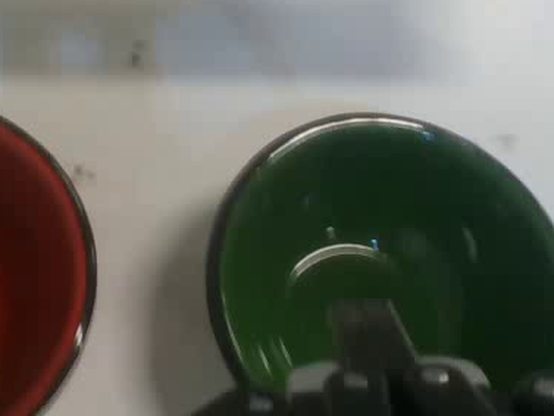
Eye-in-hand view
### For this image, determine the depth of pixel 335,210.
Around 39.8 cm

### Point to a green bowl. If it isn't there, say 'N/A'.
468,235

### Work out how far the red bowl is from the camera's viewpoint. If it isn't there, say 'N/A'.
Around 35.5 cm

